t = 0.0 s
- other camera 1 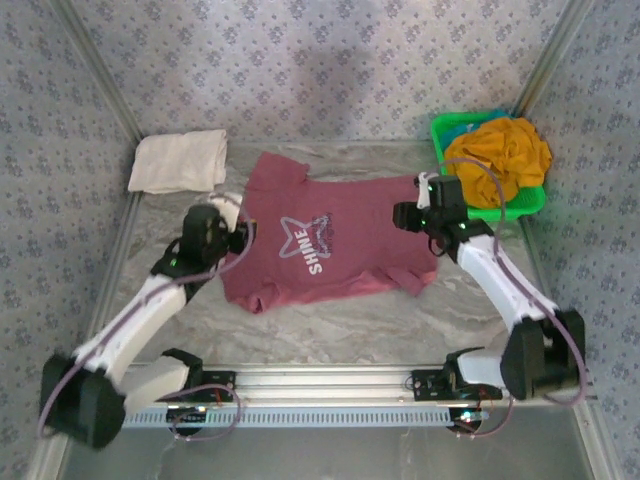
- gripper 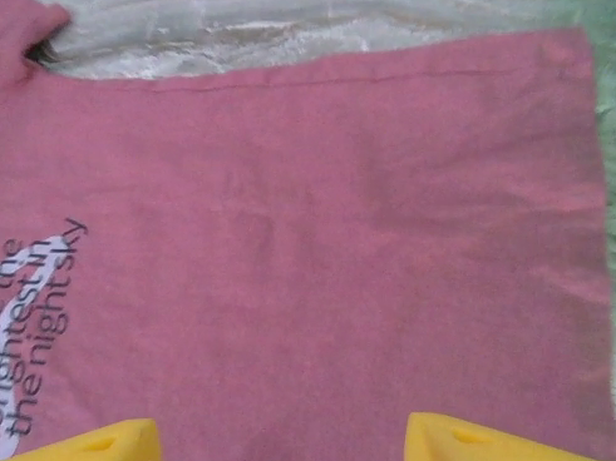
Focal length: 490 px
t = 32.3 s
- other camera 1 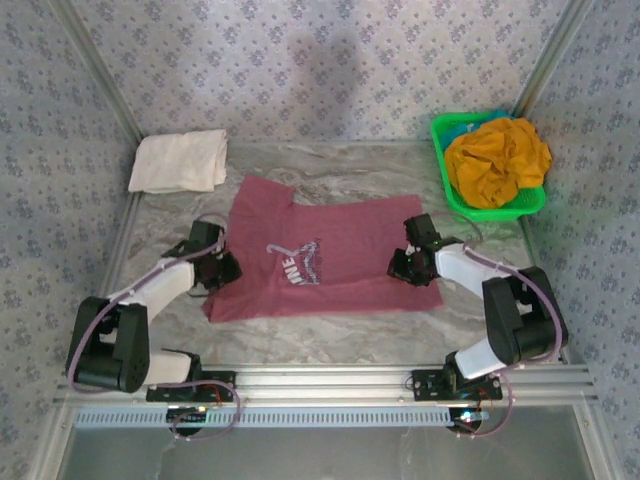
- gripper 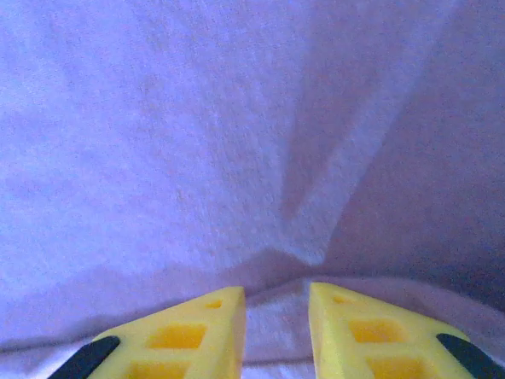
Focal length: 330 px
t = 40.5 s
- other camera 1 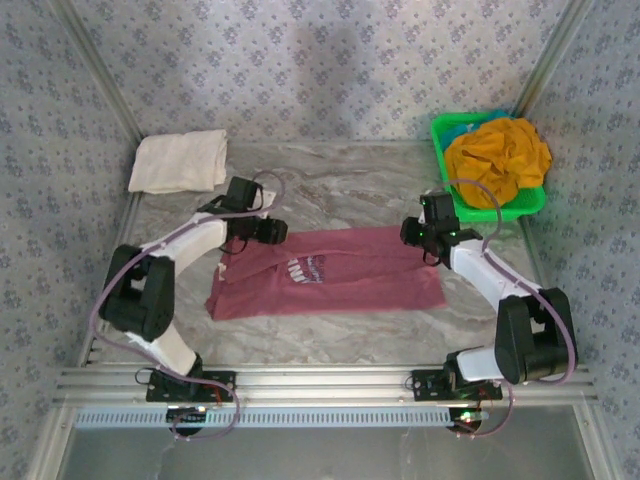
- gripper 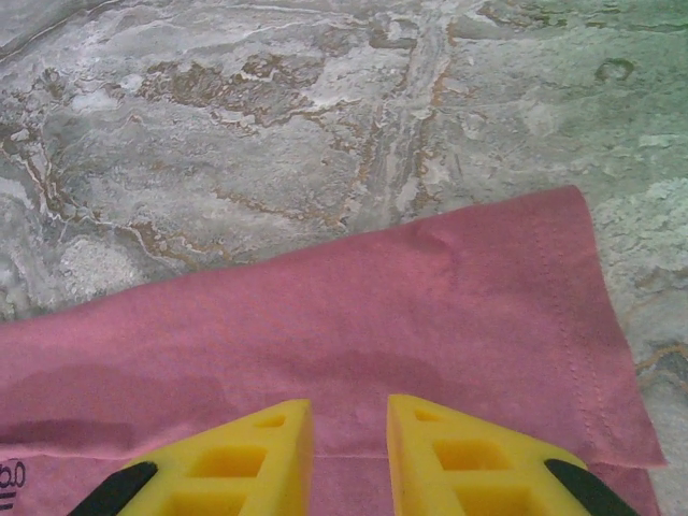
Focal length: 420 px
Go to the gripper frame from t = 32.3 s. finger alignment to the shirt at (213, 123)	Left: 0.7 in, up: 1.8 in.
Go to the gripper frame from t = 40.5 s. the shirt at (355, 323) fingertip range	3.9 in.
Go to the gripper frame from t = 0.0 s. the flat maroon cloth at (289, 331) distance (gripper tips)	6.8 in.
